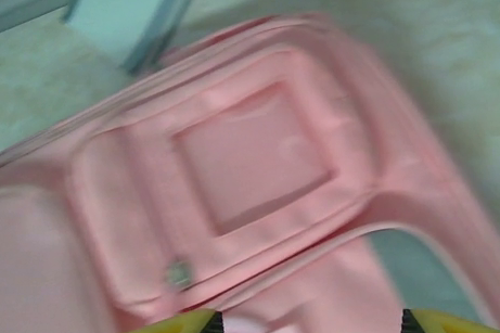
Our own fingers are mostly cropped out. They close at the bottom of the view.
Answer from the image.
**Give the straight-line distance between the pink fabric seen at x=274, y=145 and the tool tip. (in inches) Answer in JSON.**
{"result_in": 6.5}

